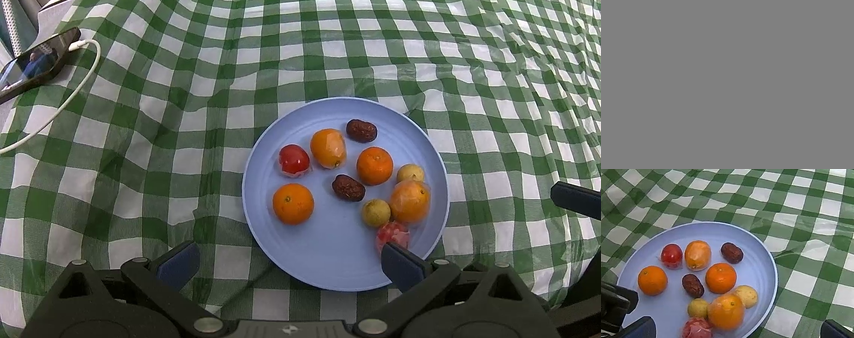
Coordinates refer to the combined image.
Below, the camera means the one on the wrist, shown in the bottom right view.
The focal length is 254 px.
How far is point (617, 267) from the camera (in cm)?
33.7
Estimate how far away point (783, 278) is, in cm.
31.5
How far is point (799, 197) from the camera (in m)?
0.419
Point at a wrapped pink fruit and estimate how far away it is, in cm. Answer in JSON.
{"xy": [697, 332], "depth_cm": 24.8}
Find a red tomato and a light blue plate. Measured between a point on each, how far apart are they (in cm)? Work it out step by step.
Red tomato: pixel (671, 255), depth ≈ 32.8 cm
Light blue plate: pixel (761, 254), depth ≈ 32.0 cm
Offset across the image ≈ 11.8 cm
Depth offset = 32.8 - 32.0 = 0.8 cm
Straight-line distance = sqrt(offset across the image^2 + depth offset^2) = sqrt(11.8^2 + 0.8^2) = 11.8 cm
